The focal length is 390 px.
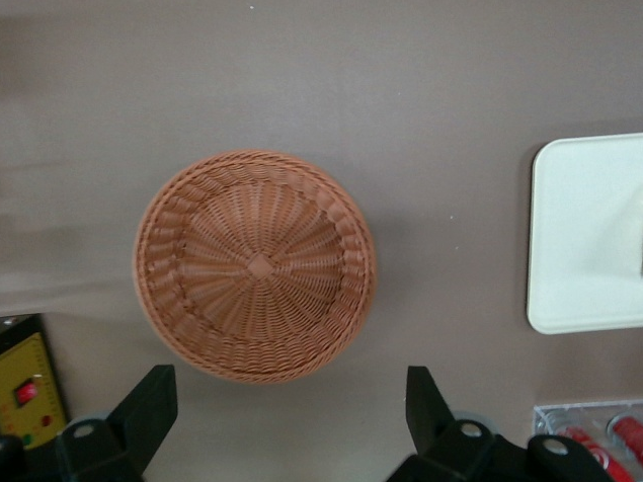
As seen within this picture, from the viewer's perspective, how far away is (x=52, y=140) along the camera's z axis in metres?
0.49

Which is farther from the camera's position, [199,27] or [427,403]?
[199,27]

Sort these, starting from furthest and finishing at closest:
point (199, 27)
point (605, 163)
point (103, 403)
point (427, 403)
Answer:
point (103, 403), point (605, 163), point (199, 27), point (427, 403)

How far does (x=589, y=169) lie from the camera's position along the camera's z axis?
506 mm

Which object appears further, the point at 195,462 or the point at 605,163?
the point at 195,462

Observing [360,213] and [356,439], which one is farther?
[356,439]

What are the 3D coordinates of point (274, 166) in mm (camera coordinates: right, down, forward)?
(-54, -86, 457)

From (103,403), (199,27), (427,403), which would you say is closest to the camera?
(427,403)

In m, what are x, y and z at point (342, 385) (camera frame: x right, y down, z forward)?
(0.031, 0.210, 0.569)

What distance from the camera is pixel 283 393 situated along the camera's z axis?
0.57m

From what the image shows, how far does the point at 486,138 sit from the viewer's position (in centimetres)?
49.9

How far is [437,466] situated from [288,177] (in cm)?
42.0

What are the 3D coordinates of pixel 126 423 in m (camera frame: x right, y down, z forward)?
(-0.056, 0.053, 0.112)

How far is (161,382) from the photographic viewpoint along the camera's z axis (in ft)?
0.44

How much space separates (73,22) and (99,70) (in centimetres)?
5.7

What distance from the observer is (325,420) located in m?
0.58

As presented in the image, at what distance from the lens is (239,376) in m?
0.50

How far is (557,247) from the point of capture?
20.76 inches

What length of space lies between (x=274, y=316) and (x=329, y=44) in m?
0.35

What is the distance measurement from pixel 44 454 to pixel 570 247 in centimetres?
59.3

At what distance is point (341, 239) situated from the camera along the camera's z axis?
0.51 metres

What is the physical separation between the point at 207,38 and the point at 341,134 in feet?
0.64

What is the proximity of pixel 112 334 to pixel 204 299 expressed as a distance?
14.6 cm
